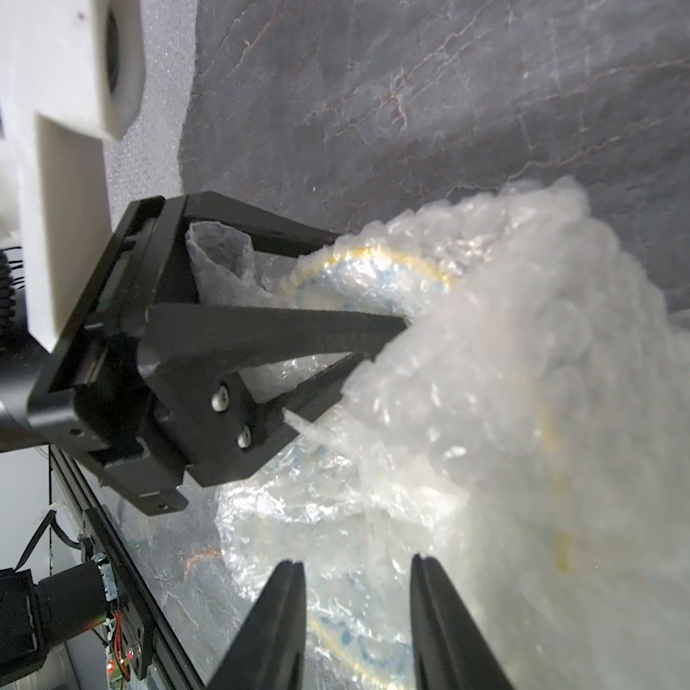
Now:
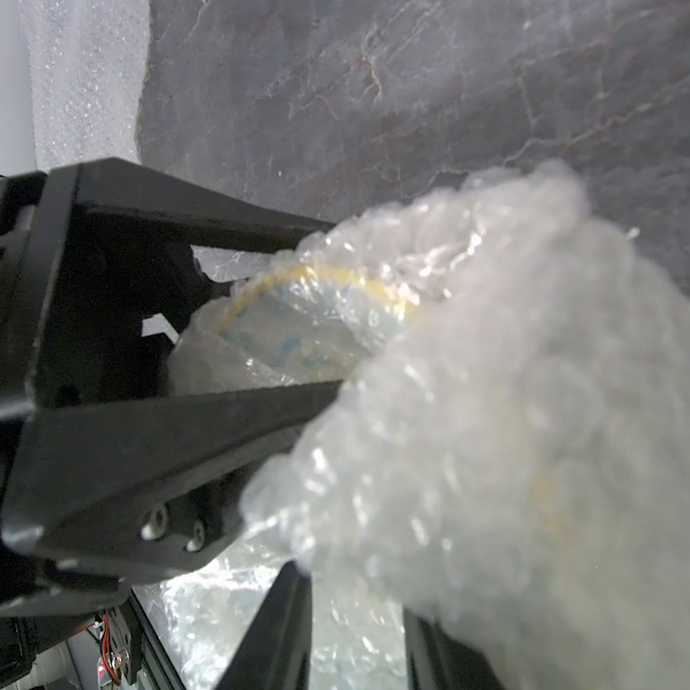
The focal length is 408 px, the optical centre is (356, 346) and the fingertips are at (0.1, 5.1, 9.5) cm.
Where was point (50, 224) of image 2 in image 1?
[165, 229]
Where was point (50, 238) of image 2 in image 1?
[165, 236]
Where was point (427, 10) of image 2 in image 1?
[446, 60]
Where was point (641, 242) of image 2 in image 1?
[619, 236]
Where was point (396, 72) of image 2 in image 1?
[420, 108]
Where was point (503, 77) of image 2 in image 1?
[507, 114]
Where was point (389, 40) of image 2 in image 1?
[414, 82]
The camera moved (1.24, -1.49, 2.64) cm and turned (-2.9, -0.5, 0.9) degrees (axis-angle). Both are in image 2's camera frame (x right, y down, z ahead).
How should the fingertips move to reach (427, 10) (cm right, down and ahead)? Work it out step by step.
Match in image 1: (446, 60)
Lens distortion: small
Without the rotation = (446, 60) rotated by (2.9, 0.5, -0.9) degrees = (448, 26)
Parallax in x = 448 - 427 = 21 px
Pixels from centre = 448 - 356 = 92 px
Depth = (focal length * move right - pixels from centre * move ahead) / parallax = (408 * 1.24 - 92 * 2.64) / 21 = (505.92 - 242.88) / 21 = 263.04 / 21 = 12.5 cm
Right of the camera: about 2.2 cm
Down from the camera: about -9.6 cm
Offset = (right, down, depth) - fingertips = (2.2, -9.6, 12.5) - (0.1, 5.1, 9.5) = (2.1, -14.7, 3.0) cm
Would the fingertips close on that exact spot? no
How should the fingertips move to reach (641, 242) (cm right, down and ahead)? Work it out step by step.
Match in image 1: (619, 236)
Lens distortion: small, but non-square pixels can throw off triangulation
Depth: about 9.4 cm
Right of the camera: about 6.6 cm
Down from the camera: about -2.2 cm
Offset = (right, down, depth) - fingertips = (6.6, -2.2, 9.4) - (0.1, 5.1, 9.5) = (6.5, -7.3, -0.1) cm
Would the fingertips close on that exact spot? no
